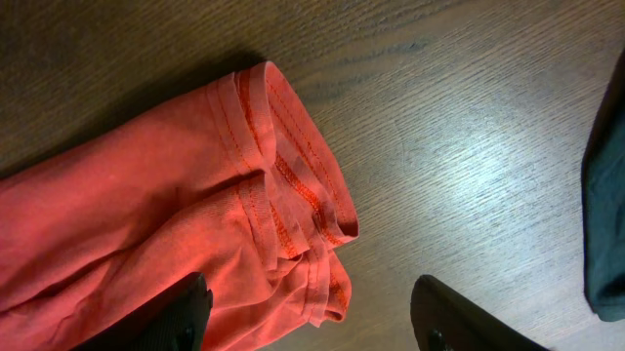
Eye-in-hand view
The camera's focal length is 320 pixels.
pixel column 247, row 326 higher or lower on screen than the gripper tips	Lower.
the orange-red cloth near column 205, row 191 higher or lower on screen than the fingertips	Higher.
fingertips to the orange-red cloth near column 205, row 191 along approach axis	7 cm.
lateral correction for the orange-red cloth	Left.
